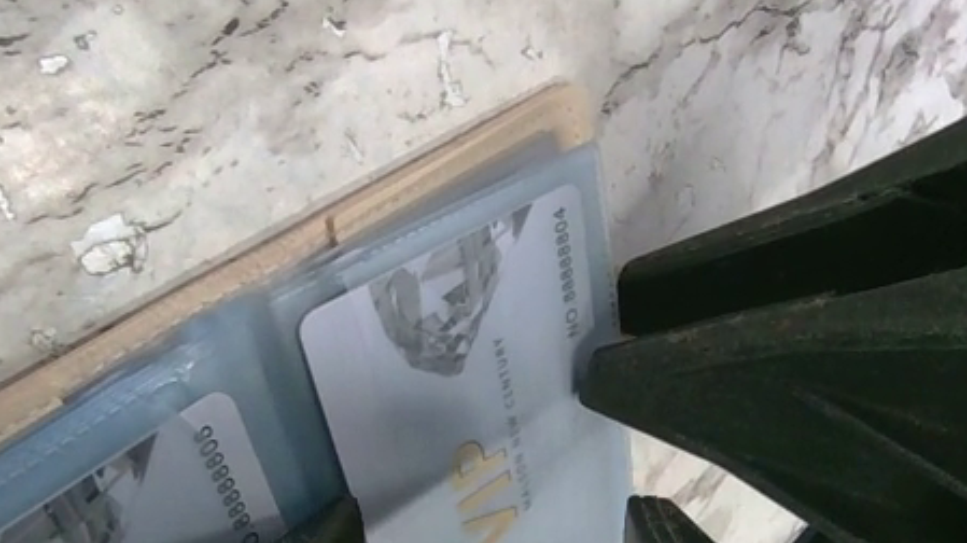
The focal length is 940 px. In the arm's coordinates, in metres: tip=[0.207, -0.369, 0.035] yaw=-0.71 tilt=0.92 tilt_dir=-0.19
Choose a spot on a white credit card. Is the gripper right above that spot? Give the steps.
White credit card: pixel (444, 350)
Spot straight below the gripper: (413, 476)
Error right in the picture ≈ 0.008 m
Error up in the picture ≈ 0.021 m
Picture right, in the arm's axes = (cos(yaw), sin(yaw)) = (cos(-0.71), sin(-0.71)) = (0.758, -0.652)
Picture up, in the arm's axes = (-sin(yaw), cos(yaw)) = (0.652, 0.758)
Move = error right * picture right + error up * picture up = 0.008 * (0.758, -0.652) + 0.021 * (0.652, 0.758) = (0.020, 0.011) m
New position = tip + move = (0.207, -0.369) + (0.020, 0.011) = (0.227, -0.358) m
Length of the move = sqrt(0.020^2 + 0.011^2) = 0.023 m
Lined up (within 0.02 m)? 0.023 >= 0.02, so no
